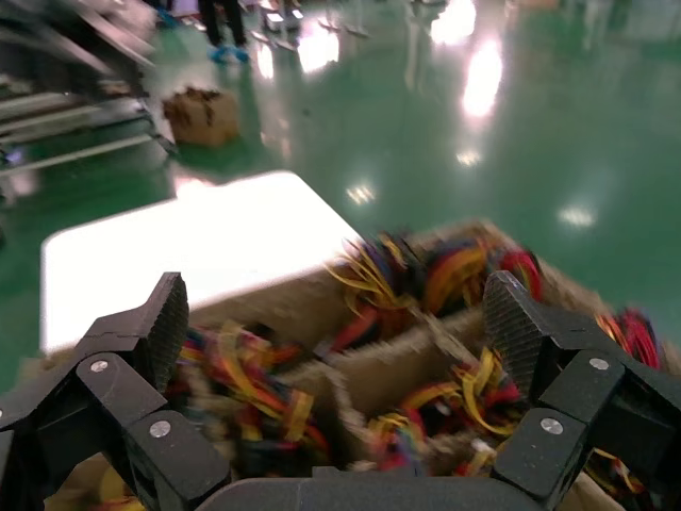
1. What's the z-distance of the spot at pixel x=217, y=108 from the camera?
2.33m
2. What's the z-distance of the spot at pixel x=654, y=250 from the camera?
1.47m
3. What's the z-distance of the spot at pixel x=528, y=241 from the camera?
1.56m
